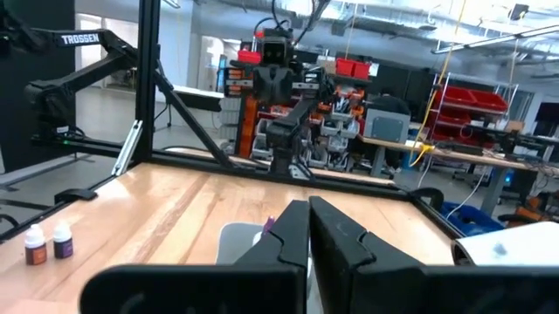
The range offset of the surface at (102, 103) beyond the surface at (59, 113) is 314.7 cm.
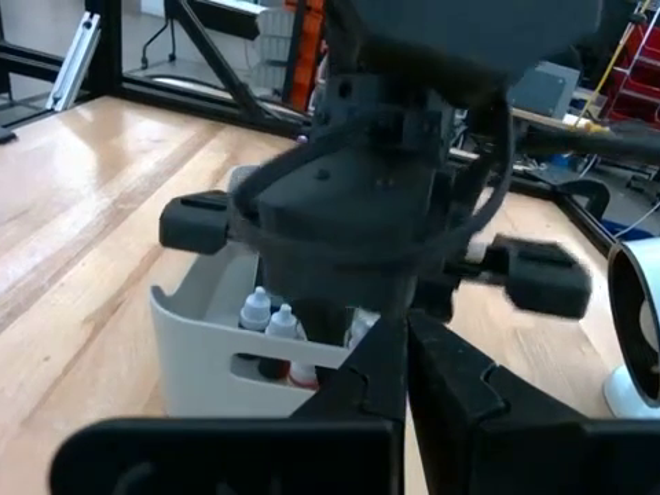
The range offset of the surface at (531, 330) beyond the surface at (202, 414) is 16.7 cm.
